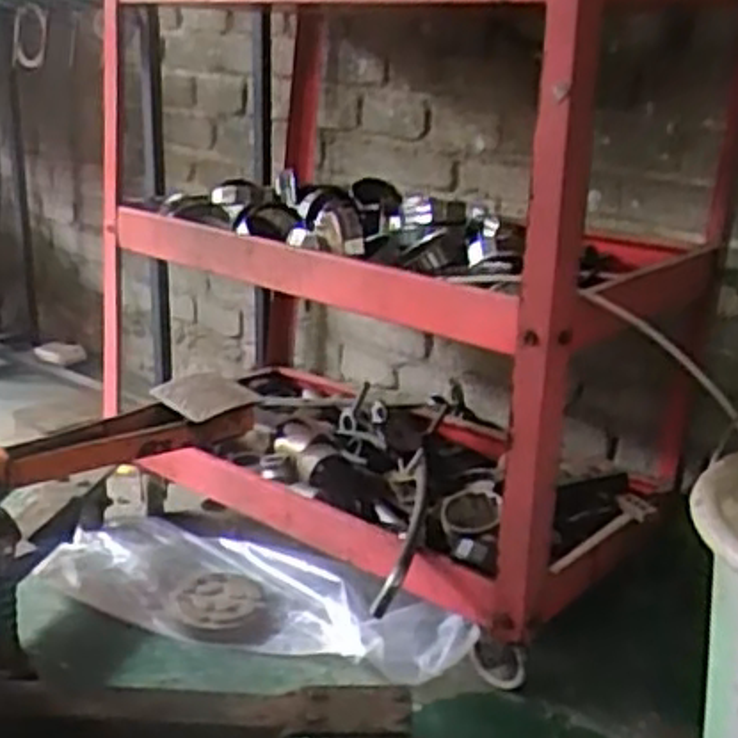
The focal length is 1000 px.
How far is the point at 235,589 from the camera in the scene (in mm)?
1200

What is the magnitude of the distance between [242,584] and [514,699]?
14.13 inches

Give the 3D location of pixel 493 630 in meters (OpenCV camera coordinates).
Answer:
(0.126, 0.265, 1.020)

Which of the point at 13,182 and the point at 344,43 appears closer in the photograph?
the point at 344,43

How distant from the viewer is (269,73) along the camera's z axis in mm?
1602

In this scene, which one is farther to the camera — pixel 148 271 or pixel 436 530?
pixel 148 271

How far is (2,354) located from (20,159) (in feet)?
1.392

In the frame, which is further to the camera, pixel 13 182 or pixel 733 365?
pixel 13 182

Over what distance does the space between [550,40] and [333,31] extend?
2.239ft

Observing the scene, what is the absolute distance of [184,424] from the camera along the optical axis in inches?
38.80

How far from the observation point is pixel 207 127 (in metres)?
1.736

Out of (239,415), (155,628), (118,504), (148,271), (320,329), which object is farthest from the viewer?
(148,271)

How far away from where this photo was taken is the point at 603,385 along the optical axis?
4.111ft

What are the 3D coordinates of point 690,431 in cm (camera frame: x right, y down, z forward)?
(37.2, 7.3, 118.4)

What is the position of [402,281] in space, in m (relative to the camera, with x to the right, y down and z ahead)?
(0.033, -0.086, 0.994)

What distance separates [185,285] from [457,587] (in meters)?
0.862

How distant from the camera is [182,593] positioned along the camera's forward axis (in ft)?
3.943

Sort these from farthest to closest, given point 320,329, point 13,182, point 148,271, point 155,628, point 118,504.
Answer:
point 13,182 > point 148,271 > point 320,329 > point 118,504 > point 155,628

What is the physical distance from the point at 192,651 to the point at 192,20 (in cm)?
98.1

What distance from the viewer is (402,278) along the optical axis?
992 mm

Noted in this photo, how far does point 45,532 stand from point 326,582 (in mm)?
360

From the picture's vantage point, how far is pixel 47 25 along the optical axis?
1446 millimetres
